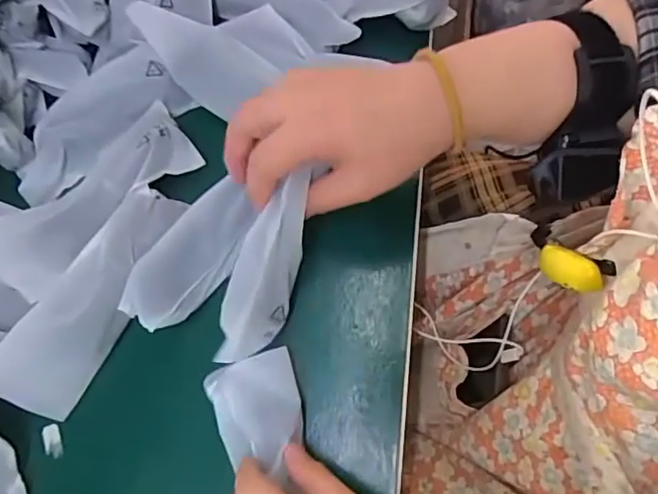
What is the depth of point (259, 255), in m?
0.306
